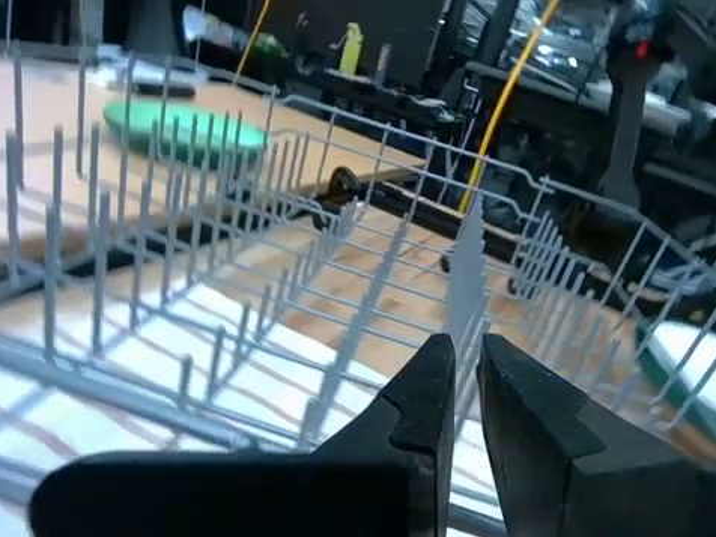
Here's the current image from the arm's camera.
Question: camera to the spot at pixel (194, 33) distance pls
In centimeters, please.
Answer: 231 cm or so.

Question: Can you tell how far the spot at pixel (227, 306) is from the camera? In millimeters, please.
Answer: 436 mm from the camera.

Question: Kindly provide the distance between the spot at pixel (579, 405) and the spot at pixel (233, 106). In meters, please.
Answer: 1.37 m or so.

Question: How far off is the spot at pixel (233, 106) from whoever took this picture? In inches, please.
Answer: The camera is 52 in from the spot at pixel (233, 106).

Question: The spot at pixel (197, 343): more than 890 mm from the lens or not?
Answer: no

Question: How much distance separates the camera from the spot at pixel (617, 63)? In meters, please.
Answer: Roughly 0.67 m.

